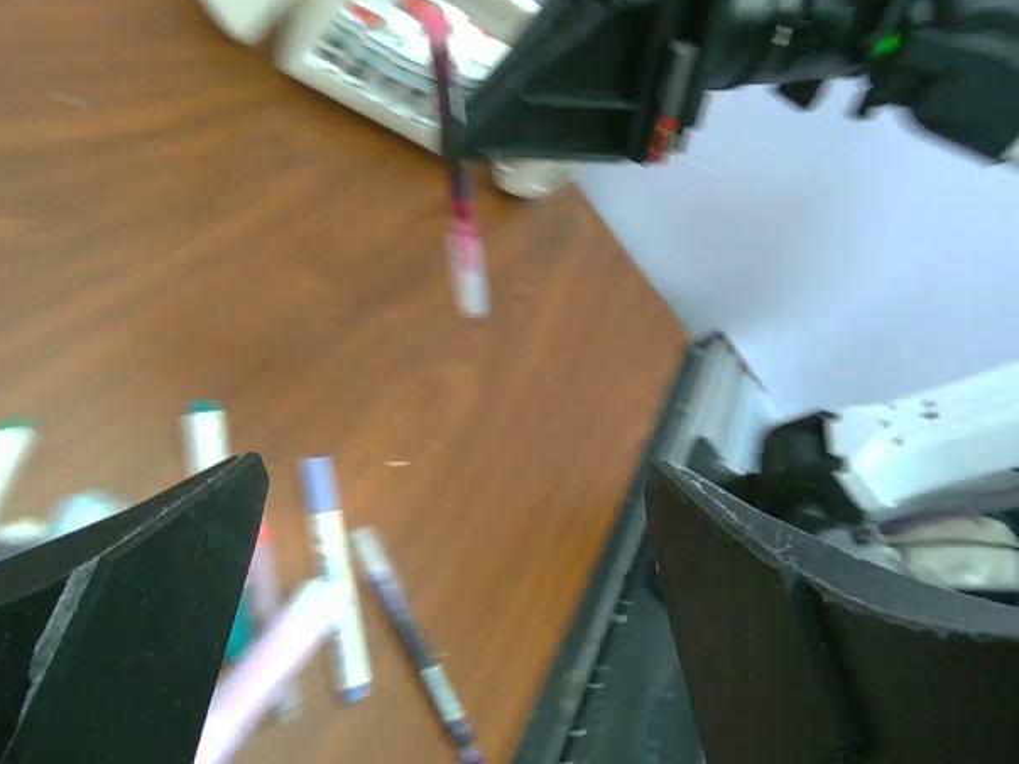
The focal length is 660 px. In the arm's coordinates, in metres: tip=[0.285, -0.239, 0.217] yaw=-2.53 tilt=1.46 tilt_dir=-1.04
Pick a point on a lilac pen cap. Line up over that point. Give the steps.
Lilac pen cap: at (318, 472)
Going straight down, the gripper lands at: (164, 629)
Gap right in the picture ≈ 0.056 m
Gap up in the picture ≈ 0.087 m
Picture right, in the arm's axes = (cos(yaw), sin(yaw)) = (cos(-2.53), sin(-2.53)) = (-0.819, -0.574)
Picture up, in the arm's axes = (-sin(yaw), cos(yaw)) = (0.574, -0.819)
Move = gap right × picture right + gap up × picture up = 0.056 × (-0.819, -0.574) + 0.087 × (0.574, -0.819) = (0.004, -0.103) m
New position = tip + move = (0.285, -0.239) + (0.004, -0.103) = (0.289, -0.342) m
Length of the move = √(0.004² + (-0.103)²) = 0.103 m
Lined up already (within 0.02 m)? 0.103 ≥ 0.02, so no
